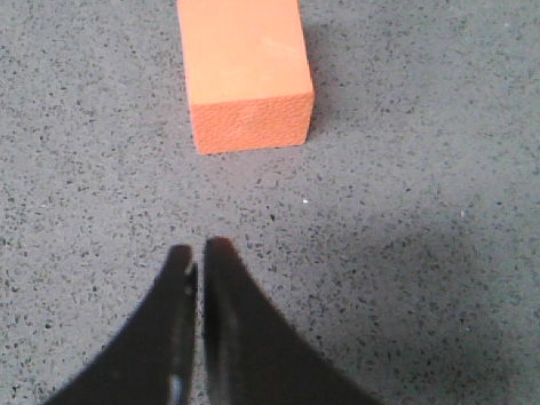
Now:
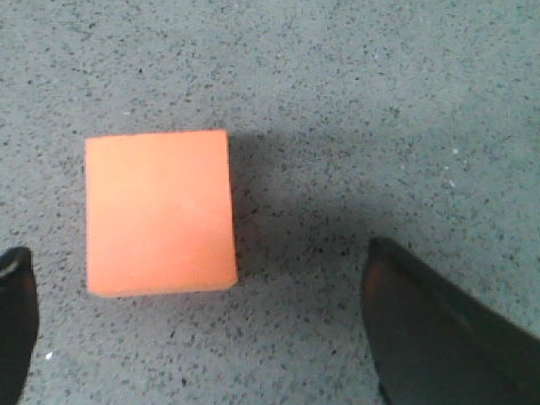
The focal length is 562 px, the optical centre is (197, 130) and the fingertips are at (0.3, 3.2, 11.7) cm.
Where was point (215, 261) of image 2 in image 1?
[293, 79]
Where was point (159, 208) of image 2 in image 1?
[242, 44]
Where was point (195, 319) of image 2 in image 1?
[277, 169]
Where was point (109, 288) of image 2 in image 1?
[206, 102]
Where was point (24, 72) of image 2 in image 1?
out of view
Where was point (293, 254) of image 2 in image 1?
[362, 115]
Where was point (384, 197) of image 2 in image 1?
[444, 65]
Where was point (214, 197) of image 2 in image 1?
[288, 34]
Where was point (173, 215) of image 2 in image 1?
[254, 49]
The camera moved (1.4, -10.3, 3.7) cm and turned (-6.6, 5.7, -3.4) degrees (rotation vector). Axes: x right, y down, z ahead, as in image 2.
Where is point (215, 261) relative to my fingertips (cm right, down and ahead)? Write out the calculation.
Same point in image 1: (293, 79)
Lens distortion: small
Corrected for the turn = (293, 79) rotated by (6.6, -5.7, 3.4) degrees = (242, 18)
Disparity in y = 18 - 261 = -243 px
Pixels from centre = 18 - 130 = -112 px
Depth = (focal length * move down - pixels from centre * move ahead) / disparity = (562 * (-10.3) - (-112) * 3.7) / (-243) = (-5788.6 - (-414.4)) / (-243) = -5374.2 / (-243) = 22.1 cm
Right of the camera = (x - centre x) * depth / focal length = (215 - 197) * 22.1 / 562 = 0.7 cm
Down from the camera = (y - centre y) * depth / focal length = (261 - 130) * 22.1 / 562 = 5.2 cm
Offset = (right, down, depth) - fingertips = (0.7, 5.2, 22.1) - (0.3, 3.2, 11.7) = (0.4, 2.0, 10.4) cm
Would closing now pinch that exact spot? no
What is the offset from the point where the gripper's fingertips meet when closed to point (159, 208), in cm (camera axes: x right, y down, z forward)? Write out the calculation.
Same point in image 1: (242, 44)
Lens distortion: small
Corrected for the turn = (242, 44) rotated by (6.6, -5.7, 3.4) degrees = (193, -22)
Disparity in y = -22 - 208 = -230 px
Pixels from centre = -22 - 130 = -152 px
Depth = (focal length * move down - pixels from centre * move ahead) / disparity = (562 * (-10.3) - (-152) * 3.7) / (-230) = (-5788.6 - (-562.4)) / (-230) = -5226.2 / (-230) = 22.7 cm
Right of the camera = (x - centre x) * depth / focal length = (159 - 197) * 22.7 / 562 = -1.5 cm
Down from the camera = (y - centre y) * depth / focal length = (208 - 130) * 22.7 / 562 = 3.2 cm
Offset = (right, down, depth) - fingertips = (-1.5, 3.2, 22.7) - (0.3, 3.2, 11.7) = (-1.8, 0.0, 11.0) cm
Would closing now pinch that exact spot? no
